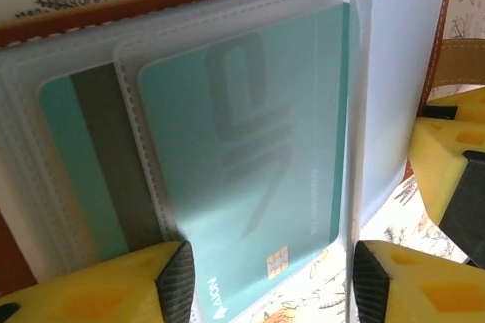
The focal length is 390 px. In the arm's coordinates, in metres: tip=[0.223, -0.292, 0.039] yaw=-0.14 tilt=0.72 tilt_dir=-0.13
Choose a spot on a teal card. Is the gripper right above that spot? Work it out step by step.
Teal card: pixel (242, 155)
Spot straight below the gripper: (245, 234)
Offset right in the image ~ -0.001 m
Offset up in the image ~ 0.025 m
Image right, in the arm's axes = (cos(yaw), sin(yaw)) = (cos(-0.14), sin(-0.14)) = (0.990, -0.140)
Image up, in the arm's axes = (-sin(yaw), cos(yaw)) = (0.140, 0.990)
Move = offset right * image right + offset up * image up = -0.001 * (0.990, -0.140) + 0.025 * (0.140, 0.990) = (0.003, 0.025) m
Target = tip + move = (0.223, -0.292) + (0.003, 0.025) = (0.226, -0.267) m
Distance to move = sqrt(0.003**2 + 0.025**2) = 0.025 m
Lined up (within 0.02 m)? 0.025 >= 0.02, so no
